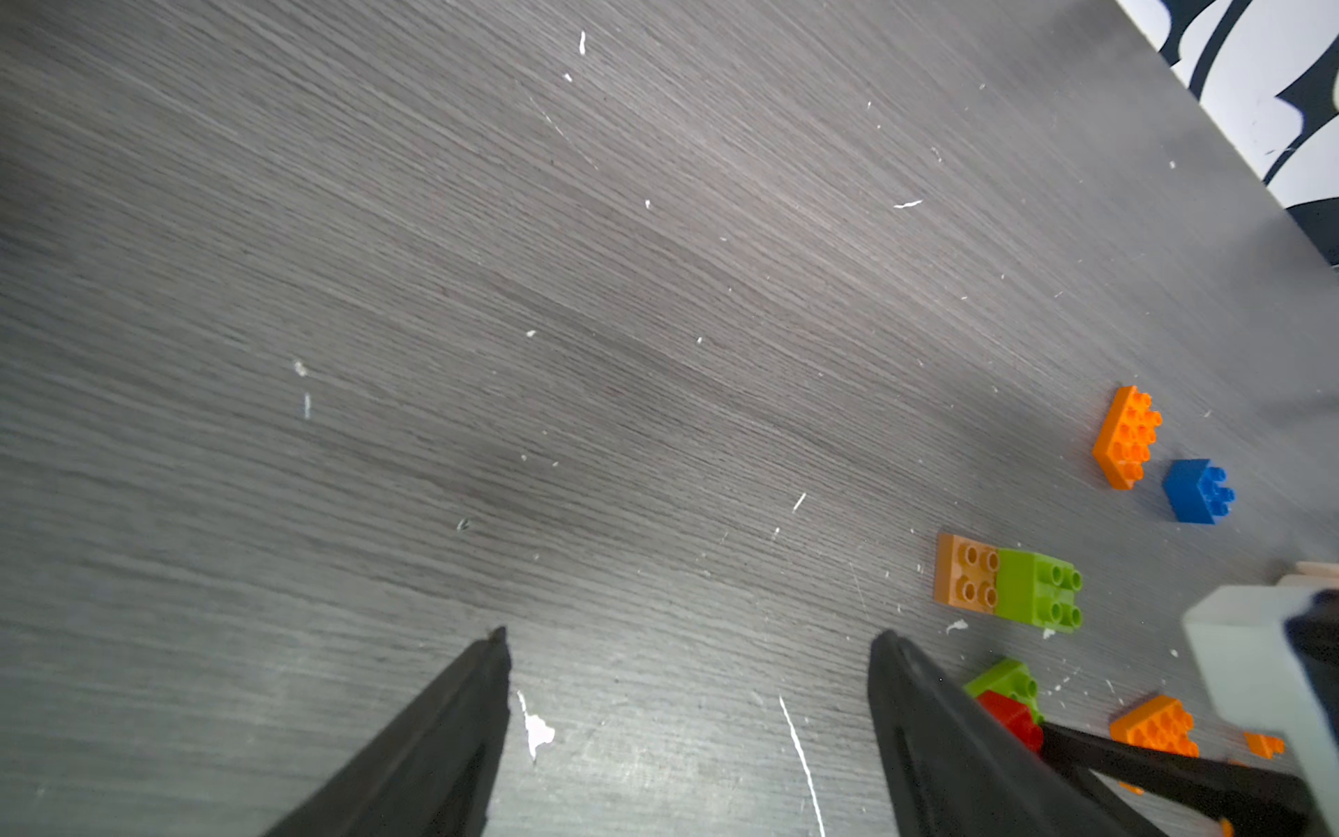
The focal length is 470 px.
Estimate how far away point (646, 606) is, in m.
0.176
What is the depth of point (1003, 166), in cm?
31.2
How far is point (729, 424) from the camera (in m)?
0.201
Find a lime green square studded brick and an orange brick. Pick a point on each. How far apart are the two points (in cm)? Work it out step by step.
Lime green square studded brick: at (1039, 582), depth ≈ 22.6 cm
Orange brick: at (1132, 425), depth ≈ 31.2 cm
Gap across the image ≈ 14.5 cm
Depth gap = 31.2 - 22.6 = 8.6 cm
Distance = √(gap across the image² + depth gap²) = √(14.5² + 8.6²) = 16.9 cm
